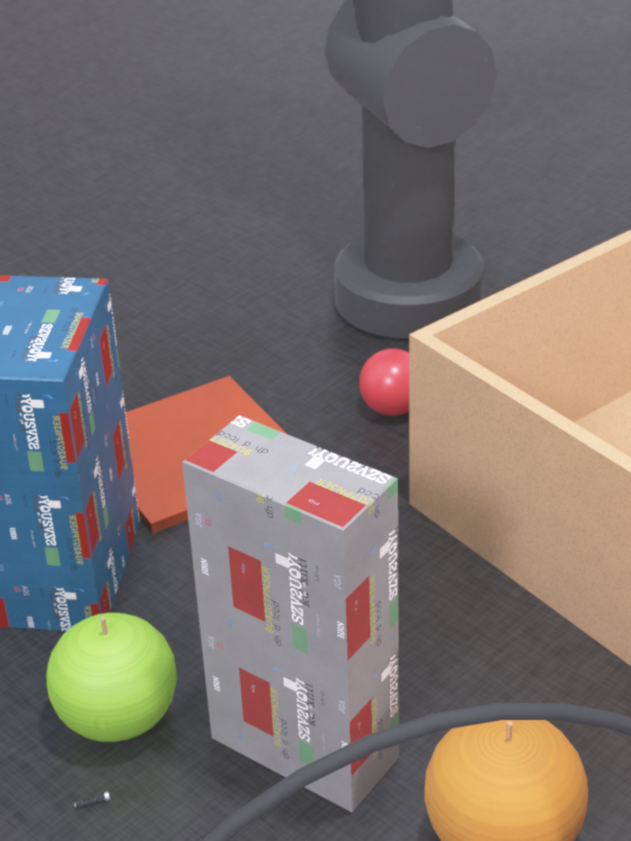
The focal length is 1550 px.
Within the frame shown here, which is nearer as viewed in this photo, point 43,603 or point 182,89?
point 43,603

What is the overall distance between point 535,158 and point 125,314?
1.277 ft

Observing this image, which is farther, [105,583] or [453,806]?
[105,583]

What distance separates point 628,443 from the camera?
95.9cm

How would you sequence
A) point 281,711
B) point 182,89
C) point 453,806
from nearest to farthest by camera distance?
1. point 453,806
2. point 281,711
3. point 182,89

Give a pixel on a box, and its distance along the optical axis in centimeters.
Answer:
(296, 601), 67.8 centimeters

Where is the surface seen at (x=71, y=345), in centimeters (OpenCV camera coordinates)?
(-12.1, -3.7, 76.9)

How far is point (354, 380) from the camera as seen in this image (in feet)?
3.381

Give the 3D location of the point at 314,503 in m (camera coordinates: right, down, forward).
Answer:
(-0.001, 0.035, 0.648)

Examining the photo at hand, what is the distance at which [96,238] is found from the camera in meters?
1.199

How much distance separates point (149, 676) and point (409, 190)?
1.348 ft

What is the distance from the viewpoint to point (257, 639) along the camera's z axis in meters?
0.710

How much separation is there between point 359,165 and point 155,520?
0.481 m

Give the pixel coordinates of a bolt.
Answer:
[93, 800]

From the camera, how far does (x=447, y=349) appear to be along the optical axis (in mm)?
840

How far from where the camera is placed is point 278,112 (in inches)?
54.07

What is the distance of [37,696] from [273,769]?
0.135 m

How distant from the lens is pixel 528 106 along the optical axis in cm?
136.5

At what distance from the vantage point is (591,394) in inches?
38.48
